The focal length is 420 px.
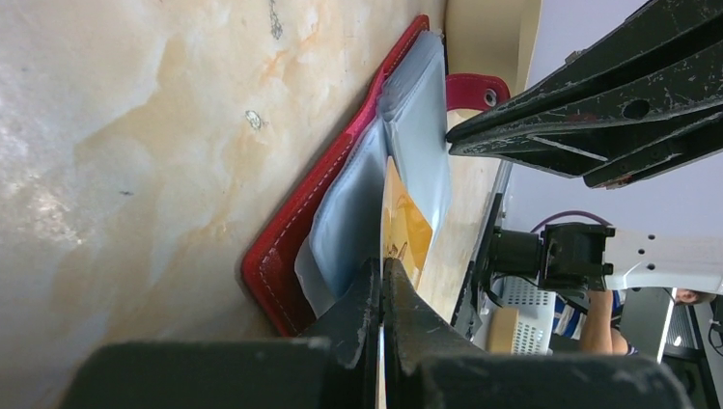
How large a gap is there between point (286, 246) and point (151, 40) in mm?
57

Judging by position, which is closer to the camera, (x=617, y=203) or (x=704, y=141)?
(x=704, y=141)

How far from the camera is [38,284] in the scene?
62 millimetres

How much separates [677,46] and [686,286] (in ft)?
1.283

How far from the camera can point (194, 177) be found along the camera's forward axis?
0.285 ft

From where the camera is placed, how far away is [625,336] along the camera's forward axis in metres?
1.192

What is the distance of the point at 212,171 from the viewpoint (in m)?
0.091

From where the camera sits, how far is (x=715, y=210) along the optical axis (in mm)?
702

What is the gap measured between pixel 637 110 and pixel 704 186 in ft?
2.347

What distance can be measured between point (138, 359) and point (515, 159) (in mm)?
208

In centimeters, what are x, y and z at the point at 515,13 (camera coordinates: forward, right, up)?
(21.9, 8.2, 10.2)

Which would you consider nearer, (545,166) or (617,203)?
(545,166)

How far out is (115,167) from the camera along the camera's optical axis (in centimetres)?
7.1

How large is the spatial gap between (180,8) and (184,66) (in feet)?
0.033

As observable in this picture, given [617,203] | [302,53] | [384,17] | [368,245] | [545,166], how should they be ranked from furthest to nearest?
1. [617,203]
2. [545,166]
3. [384,17]
4. [368,245]
5. [302,53]

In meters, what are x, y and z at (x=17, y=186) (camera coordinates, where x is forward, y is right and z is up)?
(0.059, -0.047, 0.002)

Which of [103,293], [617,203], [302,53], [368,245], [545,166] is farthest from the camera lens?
[617,203]

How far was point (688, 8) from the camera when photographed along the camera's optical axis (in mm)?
147

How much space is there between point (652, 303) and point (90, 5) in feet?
4.442

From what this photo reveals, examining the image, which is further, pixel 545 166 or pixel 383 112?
pixel 545 166

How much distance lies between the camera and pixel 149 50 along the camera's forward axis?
0.074 meters

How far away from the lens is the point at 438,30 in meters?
0.232

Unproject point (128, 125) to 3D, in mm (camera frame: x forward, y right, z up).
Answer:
(72, -39, 13)
